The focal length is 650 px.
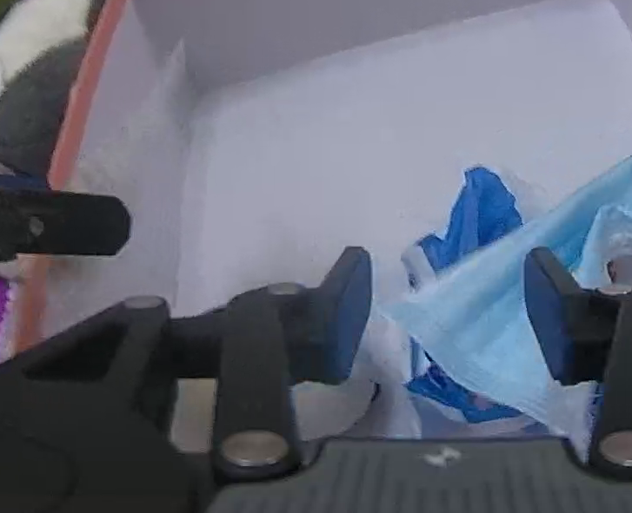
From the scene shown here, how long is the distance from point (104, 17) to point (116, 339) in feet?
1.010

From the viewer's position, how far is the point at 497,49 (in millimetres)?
382

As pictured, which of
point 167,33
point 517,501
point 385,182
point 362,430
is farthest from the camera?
point 167,33

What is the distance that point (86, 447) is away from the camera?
0.207 feet

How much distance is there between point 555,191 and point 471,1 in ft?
0.499

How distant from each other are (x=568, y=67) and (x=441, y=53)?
0.085 m

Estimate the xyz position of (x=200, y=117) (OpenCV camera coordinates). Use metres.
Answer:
(-0.083, -0.095, 0.445)

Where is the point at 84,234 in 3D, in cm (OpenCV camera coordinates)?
(-7.0, -0.4, 18.7)

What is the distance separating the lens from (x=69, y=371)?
8.4 centimetres

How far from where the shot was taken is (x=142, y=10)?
382 mm

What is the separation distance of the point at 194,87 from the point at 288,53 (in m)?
0.074

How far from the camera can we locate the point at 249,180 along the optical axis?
0.401 m

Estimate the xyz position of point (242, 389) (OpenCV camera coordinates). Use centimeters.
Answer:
(-0.9, 1.6, 7.5)

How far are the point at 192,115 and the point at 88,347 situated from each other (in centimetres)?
37.6

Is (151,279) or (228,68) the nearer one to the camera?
(151,279)

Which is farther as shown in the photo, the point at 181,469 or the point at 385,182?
the point at 385,182

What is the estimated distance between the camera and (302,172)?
0.390 metres

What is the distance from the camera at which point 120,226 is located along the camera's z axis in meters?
0.201

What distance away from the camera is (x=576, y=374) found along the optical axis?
91 millimetres

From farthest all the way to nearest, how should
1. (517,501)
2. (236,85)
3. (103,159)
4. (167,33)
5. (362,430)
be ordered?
(236,85), (167,33), (103,159), (362,430), (517,501)

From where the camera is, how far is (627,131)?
321mm

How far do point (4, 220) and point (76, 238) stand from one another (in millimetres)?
33

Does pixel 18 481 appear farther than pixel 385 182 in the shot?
No
